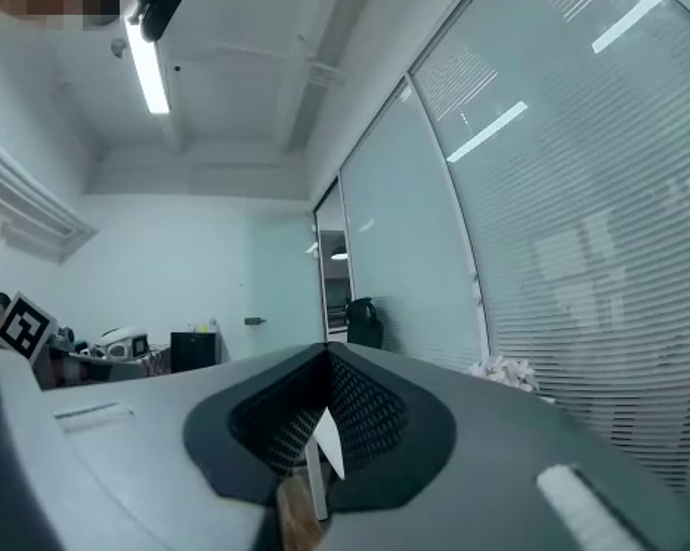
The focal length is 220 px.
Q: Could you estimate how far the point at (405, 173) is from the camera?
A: Somewhere near 117.3 centimeters.
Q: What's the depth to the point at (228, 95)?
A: That's 188.3 centimeters.
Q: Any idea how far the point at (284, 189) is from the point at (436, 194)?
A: My estimate is 232.3 centimeters.
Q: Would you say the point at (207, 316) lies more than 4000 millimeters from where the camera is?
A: No
